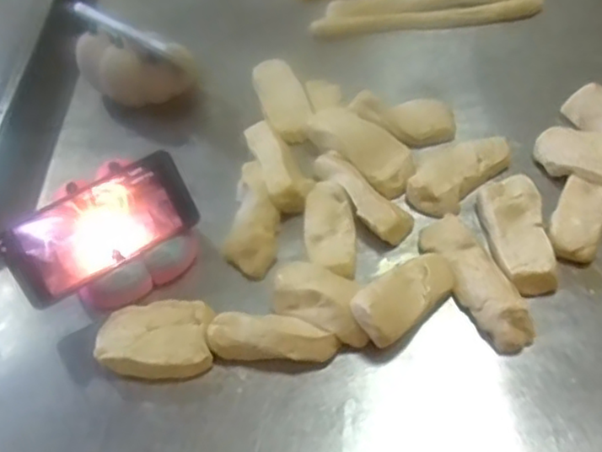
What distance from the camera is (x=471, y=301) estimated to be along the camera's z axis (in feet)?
1.84

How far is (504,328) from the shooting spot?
21.17 inches

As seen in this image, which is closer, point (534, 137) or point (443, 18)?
point (534, 137)

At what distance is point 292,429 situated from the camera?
51.8 centimetres

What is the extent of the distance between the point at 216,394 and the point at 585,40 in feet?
1.94

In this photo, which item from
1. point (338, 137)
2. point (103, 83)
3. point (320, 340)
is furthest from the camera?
point (103, 83)

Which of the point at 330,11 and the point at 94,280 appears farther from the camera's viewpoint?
the point at 330,11

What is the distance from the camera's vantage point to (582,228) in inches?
23.49

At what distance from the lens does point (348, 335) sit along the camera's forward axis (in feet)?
1.79

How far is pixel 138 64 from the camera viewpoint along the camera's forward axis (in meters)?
0.75

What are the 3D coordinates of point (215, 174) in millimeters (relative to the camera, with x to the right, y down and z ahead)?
(-92, -55, 713)

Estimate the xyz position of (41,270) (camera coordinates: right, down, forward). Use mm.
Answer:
(-222, 38, 571)

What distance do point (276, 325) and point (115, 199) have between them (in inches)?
7.22

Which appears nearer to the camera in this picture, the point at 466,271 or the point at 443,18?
the point at 466,271

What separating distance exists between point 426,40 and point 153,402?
528 millimetres

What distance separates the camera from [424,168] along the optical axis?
653mm

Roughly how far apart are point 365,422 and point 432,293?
123mm

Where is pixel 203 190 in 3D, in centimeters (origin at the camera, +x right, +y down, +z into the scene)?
(-10.2, -3.8, 69.8)

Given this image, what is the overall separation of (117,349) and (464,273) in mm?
300

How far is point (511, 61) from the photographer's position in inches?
30.90

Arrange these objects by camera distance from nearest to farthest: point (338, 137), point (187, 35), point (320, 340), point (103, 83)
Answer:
point (320, 340) → point (338, 137) → point (103, 83) → point (187, 35)

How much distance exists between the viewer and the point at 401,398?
0.53 metres

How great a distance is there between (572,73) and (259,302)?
17.92 inches
